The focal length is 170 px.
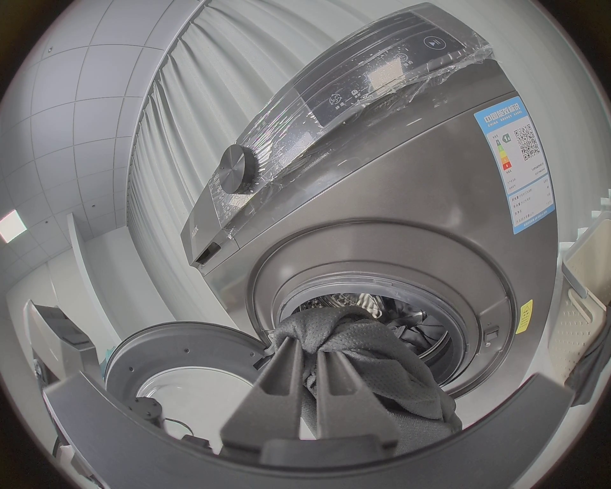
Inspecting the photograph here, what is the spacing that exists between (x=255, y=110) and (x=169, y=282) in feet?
8.059

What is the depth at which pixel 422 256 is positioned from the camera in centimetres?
14.3

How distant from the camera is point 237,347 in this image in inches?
11.00

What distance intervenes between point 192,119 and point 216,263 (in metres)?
1.252

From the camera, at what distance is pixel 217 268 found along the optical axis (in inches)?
11.97

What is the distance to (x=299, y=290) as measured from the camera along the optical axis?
0.757 ft

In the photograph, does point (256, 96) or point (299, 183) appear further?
point (256, 96)

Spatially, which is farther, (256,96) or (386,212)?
(256,96)

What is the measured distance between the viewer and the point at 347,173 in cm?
13.8

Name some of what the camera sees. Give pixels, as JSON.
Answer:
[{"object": "cloth", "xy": [382, 373]}]

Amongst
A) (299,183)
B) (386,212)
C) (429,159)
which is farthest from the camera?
(299,183)

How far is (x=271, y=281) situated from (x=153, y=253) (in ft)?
8.985

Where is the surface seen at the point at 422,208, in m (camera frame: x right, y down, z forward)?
(0.101, -0.031, 0.123)

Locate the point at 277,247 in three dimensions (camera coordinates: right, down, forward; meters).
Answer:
(-0.037, 0.004, 0.216)

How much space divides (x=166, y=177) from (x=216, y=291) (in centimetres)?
152.3

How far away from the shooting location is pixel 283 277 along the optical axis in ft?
0.795

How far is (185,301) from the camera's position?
180.3 centimetres

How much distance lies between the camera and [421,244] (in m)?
0.139
